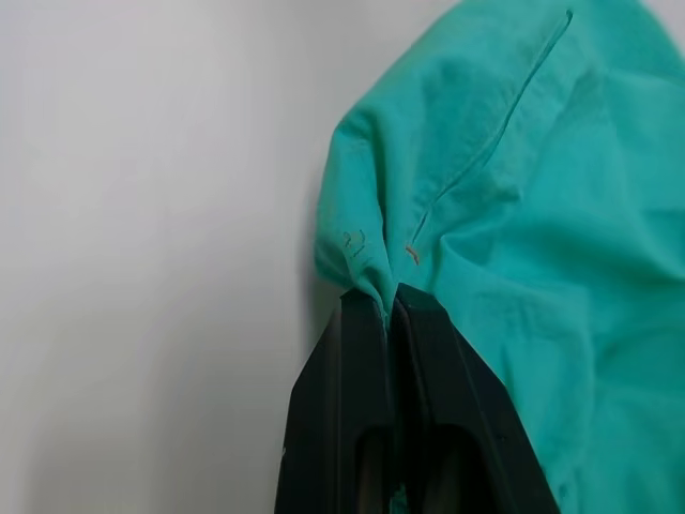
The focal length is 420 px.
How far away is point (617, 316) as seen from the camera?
0.13m

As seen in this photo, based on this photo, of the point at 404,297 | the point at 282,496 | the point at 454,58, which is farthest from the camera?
the point at 454,58

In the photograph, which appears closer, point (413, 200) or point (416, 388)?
point (416, 388)

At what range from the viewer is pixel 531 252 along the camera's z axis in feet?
0.40

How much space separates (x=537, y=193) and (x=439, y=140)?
39 millimetres

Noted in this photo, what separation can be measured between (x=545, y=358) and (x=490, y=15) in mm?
100

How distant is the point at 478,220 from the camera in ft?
0.38

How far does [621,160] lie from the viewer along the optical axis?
0.14 metres

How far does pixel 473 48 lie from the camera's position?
113mm

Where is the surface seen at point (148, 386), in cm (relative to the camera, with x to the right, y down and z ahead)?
(-4.5, 3.1, 10.0)

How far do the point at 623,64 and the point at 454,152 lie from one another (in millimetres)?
97

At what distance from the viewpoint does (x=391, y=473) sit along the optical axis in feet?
0.20

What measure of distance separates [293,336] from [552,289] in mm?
77

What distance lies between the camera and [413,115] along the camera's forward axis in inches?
4.01

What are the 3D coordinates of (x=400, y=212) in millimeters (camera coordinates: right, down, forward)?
(14, -10, 95)

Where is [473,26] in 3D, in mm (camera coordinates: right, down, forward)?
(38, -65, 118)

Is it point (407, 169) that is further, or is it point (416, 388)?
point (407, 169)

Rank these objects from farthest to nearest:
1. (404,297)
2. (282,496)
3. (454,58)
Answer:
(454,58) → (404,297) → (282,496)

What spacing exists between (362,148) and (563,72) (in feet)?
0.27

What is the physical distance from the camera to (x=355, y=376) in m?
0.06

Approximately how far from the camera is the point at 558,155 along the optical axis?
13.0 cm

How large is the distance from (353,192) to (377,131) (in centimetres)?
1.7

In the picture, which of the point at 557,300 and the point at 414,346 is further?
the point at 557,300
